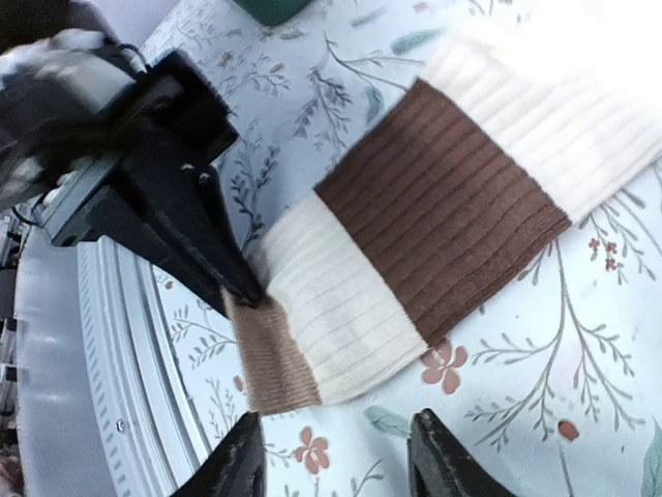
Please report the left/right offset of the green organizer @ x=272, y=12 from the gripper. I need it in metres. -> Left 0.044 m.
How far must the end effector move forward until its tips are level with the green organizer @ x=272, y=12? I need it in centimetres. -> About 20.4 cm.
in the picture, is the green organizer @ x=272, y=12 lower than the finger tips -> No.
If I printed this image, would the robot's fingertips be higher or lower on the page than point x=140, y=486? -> Higher.
